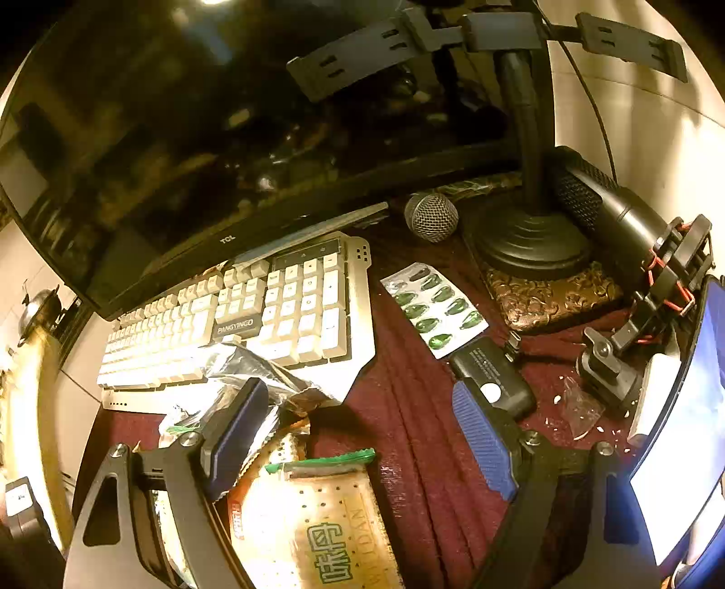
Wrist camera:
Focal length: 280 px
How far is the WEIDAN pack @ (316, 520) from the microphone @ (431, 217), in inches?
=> 9.6 in
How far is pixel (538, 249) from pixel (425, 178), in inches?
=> 5.1 in
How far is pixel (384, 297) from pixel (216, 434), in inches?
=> 6.8 in
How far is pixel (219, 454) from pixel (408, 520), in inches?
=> 4.1 in
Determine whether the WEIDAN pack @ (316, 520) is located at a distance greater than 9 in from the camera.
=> nope
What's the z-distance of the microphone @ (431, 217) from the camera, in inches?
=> 9.5 in
